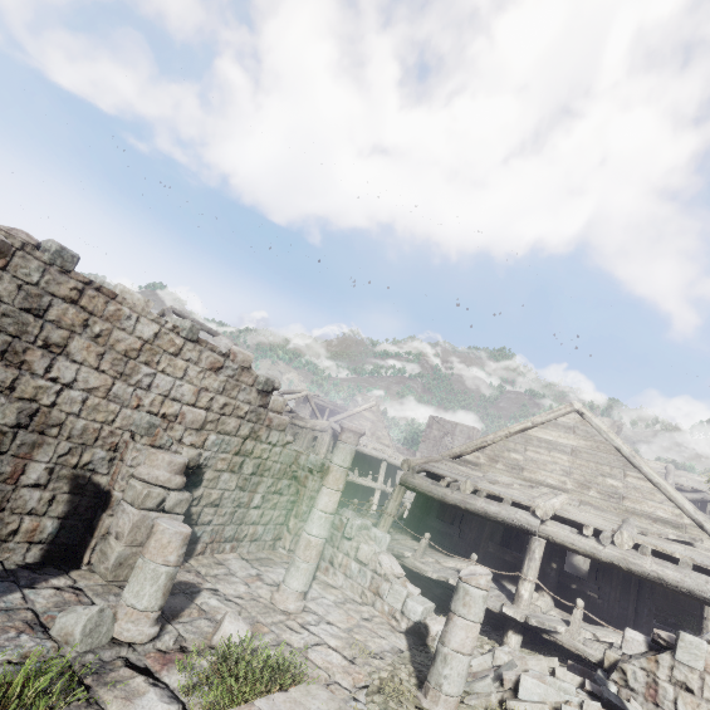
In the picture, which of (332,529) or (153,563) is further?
(332,529)

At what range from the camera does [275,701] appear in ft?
15.3

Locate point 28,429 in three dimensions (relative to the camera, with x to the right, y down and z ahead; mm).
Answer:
(-5133, 1200, 6523)

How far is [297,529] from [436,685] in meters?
6.09

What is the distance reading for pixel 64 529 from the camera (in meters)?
7.05

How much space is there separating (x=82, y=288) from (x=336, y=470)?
581 cm

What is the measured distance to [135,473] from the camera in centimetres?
752

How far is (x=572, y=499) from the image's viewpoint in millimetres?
12043

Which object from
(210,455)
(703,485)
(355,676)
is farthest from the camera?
(703,485)

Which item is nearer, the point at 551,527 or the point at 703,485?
the point at 551,527

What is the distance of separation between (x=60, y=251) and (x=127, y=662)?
236 inches

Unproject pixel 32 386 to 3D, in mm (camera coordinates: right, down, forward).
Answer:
(-5052, 524, 6513)

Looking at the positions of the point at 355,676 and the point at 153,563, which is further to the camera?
the point at 355,676

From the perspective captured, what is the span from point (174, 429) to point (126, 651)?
4016 millimetres

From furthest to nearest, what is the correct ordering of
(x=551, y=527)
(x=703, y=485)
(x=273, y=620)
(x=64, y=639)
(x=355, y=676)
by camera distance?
(x=703, y=485) → (x=551, y=527) → (x=273, y=620) → (x=355, y=676) → (x=64, y=639)

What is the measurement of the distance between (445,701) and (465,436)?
132 feet

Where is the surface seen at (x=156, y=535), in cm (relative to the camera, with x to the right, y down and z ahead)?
(-280, 259, 575)

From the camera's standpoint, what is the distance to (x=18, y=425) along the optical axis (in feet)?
21.1

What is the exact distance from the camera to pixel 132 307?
7607 mm

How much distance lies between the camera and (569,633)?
30.0ft

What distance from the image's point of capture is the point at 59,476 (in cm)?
692

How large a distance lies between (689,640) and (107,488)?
1061 cm

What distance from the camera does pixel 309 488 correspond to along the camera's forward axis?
11674 mm
